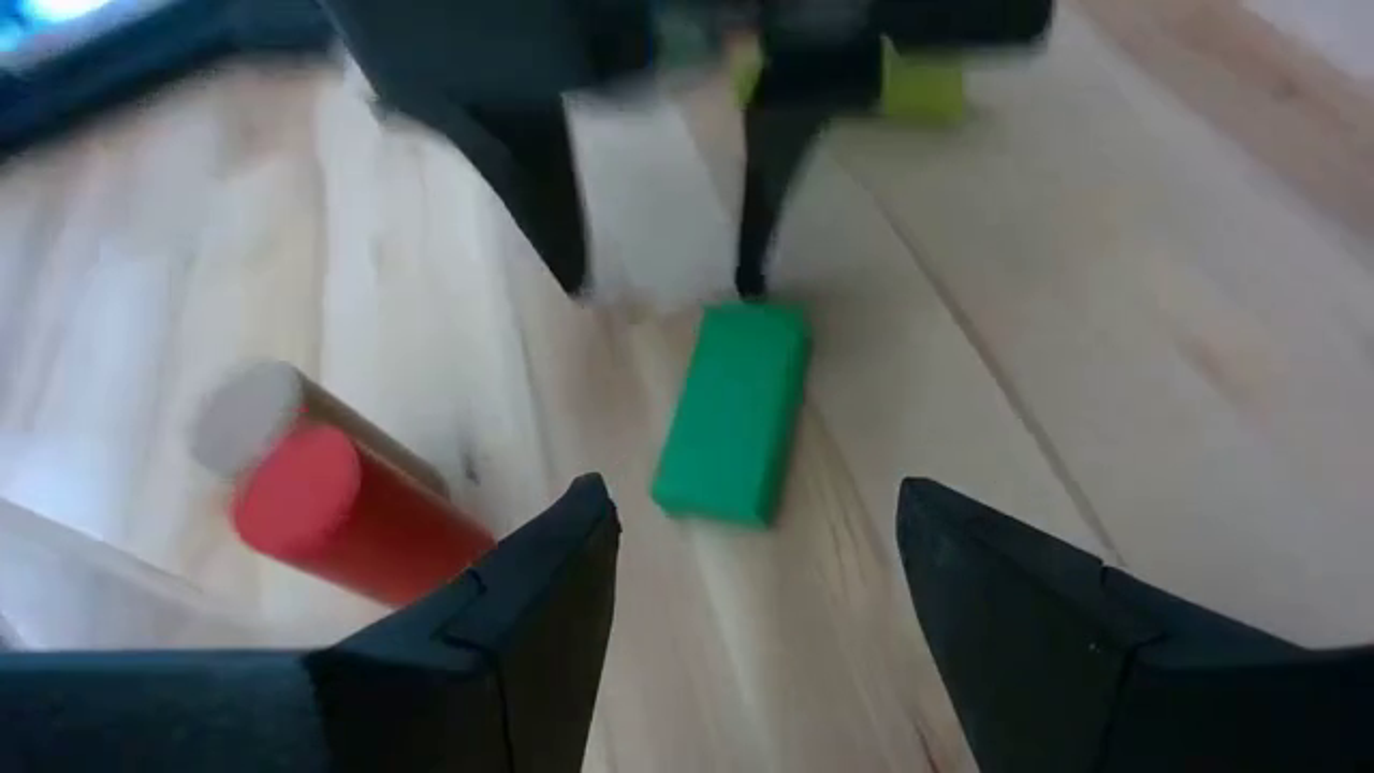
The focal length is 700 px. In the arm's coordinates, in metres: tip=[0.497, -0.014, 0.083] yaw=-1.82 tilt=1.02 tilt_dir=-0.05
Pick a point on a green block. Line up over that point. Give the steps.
Green block: at (722, 462)
Spot straight below the gripper: (829, 641)
Gap right in the image ≈ -0.018 m
Gap up in the image ≈ 0.040 m
Image right, in the arm's axes = (cos(yaw), sin(yaw)) = (cos(-1.82), sin(-1.82)) = (-0.247, -0.969)
Image up, in the arm's axes = (-sin(yaw), cos(yaw)) = (0.969, -0.247)
Move = gap right × image right + gap up × image up = -0.018 × (-0.247, -0.969) + 0.040 × (0.969, -0.247) = (0.043, 0.008) m
Goal = tip + move = (0.497, -0.014) + (0.043, 0.008) = (0.540, -0.006) m
Distance to move = √(0.043² + 0.008²) = 0.044 m
Lined up before moving (within 0.02 m)? 0.044 ≥ 0.02, so no
